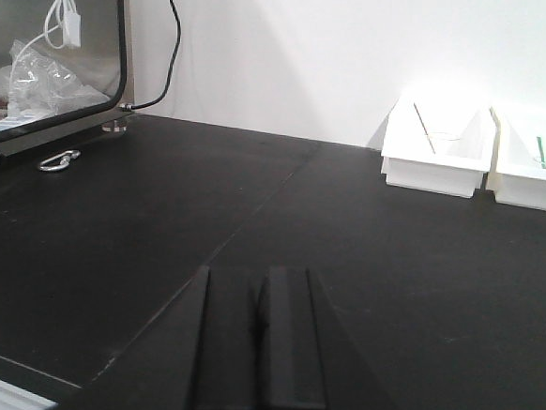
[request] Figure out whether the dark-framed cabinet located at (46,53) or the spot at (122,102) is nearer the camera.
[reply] the dark-framed cabinet located at (46,53)
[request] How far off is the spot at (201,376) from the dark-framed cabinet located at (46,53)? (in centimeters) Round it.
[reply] 86cm
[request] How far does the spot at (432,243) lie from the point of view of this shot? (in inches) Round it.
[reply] 23in
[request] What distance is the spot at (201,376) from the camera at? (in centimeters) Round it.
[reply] 8cm
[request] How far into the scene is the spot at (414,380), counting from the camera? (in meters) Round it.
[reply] 0.37m
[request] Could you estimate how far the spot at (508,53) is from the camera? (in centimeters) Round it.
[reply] 80cm
